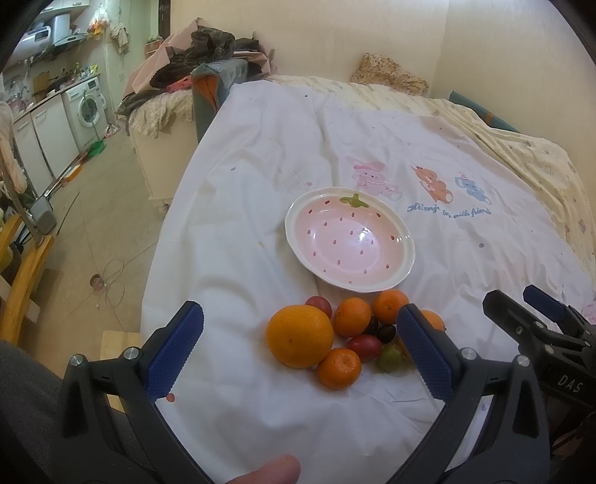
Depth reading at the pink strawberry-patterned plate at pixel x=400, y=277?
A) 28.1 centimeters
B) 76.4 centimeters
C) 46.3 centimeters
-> A
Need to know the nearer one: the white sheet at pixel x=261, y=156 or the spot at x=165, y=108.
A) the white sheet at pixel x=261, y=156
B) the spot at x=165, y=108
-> A
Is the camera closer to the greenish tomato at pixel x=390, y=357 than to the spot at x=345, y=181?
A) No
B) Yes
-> B
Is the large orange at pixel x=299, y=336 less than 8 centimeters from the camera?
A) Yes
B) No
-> B
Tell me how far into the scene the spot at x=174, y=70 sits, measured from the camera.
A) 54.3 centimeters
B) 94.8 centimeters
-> A
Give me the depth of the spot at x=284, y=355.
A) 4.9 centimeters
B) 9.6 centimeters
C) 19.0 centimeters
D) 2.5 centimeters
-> C
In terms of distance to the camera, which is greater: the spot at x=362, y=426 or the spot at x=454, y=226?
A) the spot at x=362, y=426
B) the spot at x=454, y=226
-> B
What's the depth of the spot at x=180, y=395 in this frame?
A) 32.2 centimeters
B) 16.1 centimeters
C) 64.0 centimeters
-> B
